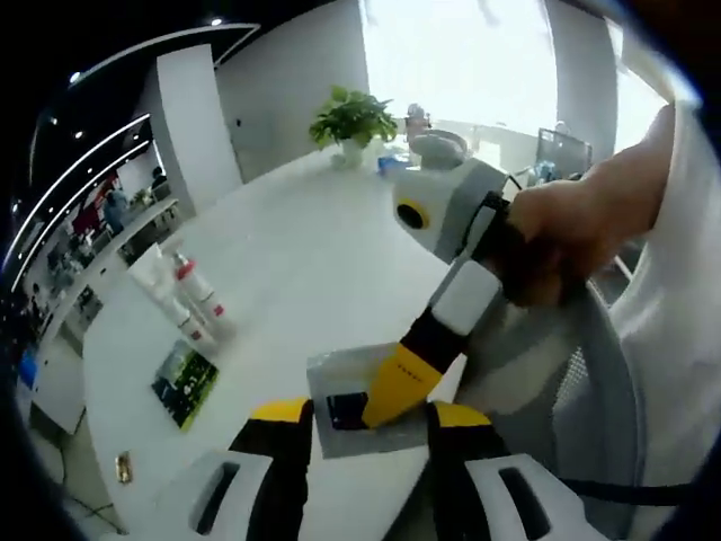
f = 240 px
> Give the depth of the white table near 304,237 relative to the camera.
51.2 cm
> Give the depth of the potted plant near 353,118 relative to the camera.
78.4 cm
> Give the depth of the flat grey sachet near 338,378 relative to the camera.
12.3 cm
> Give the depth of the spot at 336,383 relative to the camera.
12.2 cm
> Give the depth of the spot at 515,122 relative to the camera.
137.6 cm
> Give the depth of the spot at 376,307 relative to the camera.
34.5 cm
